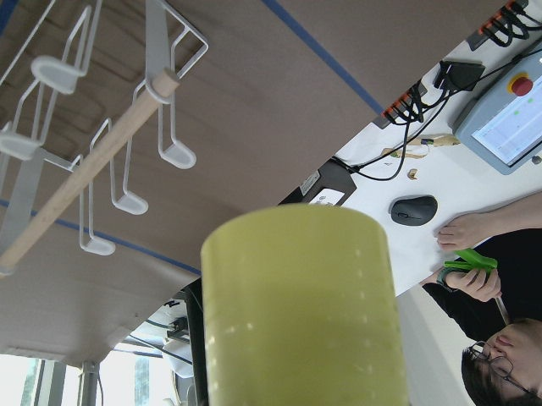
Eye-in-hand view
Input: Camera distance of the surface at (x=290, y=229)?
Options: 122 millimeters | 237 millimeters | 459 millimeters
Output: 122 millimeters
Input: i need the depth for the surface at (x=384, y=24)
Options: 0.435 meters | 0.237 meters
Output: 0.435 meters
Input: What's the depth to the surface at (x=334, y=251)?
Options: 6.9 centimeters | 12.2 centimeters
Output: 12.2 centimeters
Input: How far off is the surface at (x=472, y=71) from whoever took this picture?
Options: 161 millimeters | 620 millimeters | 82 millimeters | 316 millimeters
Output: 620 millimeters
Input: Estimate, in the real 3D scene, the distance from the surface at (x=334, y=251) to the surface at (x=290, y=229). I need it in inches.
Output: 0.6 inches
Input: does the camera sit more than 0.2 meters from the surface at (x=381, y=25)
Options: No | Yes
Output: Yes
